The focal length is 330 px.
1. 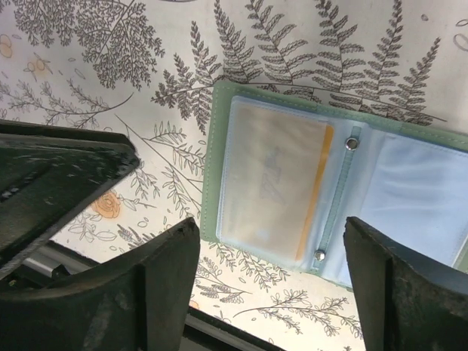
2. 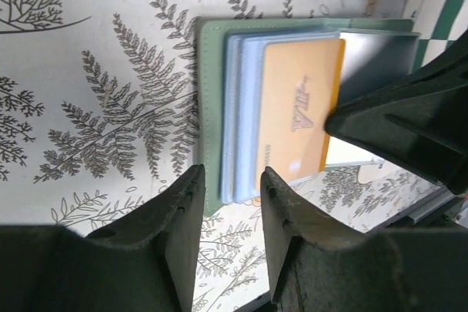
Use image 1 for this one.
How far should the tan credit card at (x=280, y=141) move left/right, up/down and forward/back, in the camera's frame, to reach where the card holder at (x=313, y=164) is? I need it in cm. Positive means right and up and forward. (1.8, -1.3, -0.3)
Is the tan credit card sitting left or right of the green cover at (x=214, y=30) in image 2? right
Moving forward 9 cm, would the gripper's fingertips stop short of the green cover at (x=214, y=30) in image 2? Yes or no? no
